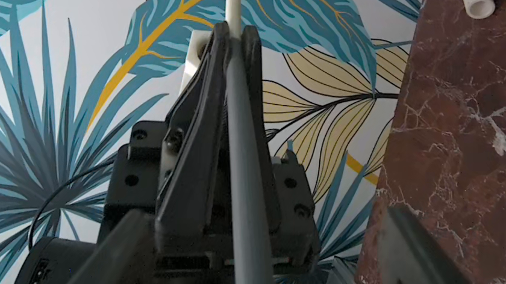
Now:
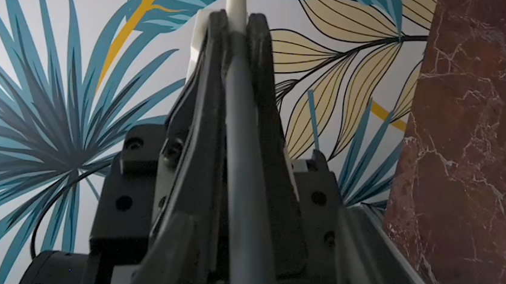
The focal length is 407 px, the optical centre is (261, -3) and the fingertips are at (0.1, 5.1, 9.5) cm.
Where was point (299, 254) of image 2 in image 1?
[275, 217]
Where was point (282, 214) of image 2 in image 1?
[268, 184]
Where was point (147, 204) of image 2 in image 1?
[152, 180]
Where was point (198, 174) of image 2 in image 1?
[202, 144]
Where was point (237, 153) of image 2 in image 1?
[236, 126]
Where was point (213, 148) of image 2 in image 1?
[214, 125]
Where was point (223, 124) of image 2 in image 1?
[224, 105]
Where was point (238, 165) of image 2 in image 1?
[237, 135]
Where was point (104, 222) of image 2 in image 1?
[116, 194]
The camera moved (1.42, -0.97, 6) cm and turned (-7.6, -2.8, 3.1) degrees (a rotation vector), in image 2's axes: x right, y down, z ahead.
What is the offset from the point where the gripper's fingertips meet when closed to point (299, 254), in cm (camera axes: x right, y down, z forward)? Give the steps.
In image 1: (275, 217)
Lens distortion: small
With the camera's turn undone = (275, 217) rotated by (7.6, 2.8, -3.1) degrees = (303, 151)
Shift in y = 151 - 254 = -103 px
Pixels from centre = 151 - (-3) = 154 px
Depth = (focal length · move down - pixels from centre · move ahead) / shift = (407 · (-0.97) - 154 · 6) / (-103) = (-394.79 - 924) / (-103) = -1318.79 / (-103) = 12.8 cm
Right of the camera ≈ 1.2 cm
Down from the camera ≈ 7.6 cm
Offset = (right, down, depth) - fingertips = (1.2, 7.6, 12.8) - (0.1, 5.1, 9.5) = (1.1, 2.5, 3.3) cm
Between the fingers? no
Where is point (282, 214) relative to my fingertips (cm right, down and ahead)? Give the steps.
In image 1: (268, 184)
Lens distortion: small
With the camera's turn undone = (268, 184) rotated by (7.6, 2.8, -3.1) degrees = (295, 121)
Shift in y = 121 - 214 = -93 px
Pixels from centre = 121 - (-3) = 124 px
Depth = (focal length · move down - pixels from centre · move ahead) / shift = (407 · (-0.97) - 124 · 6) / (-93) = (-394.79 - 744) / (-93) = -1138.79 / (-93) = 12.2 cm
Right of the camera ≈ 0.7 cm
Down from the camera ≈ 6.1 cm
Offset = (right, down, depth) - fingertips = (0.7, 6.1, 12.2) - (0.1, 5.1, 9.5) = (0.6, 1.0, 2.7) cm
Between the fingers? no
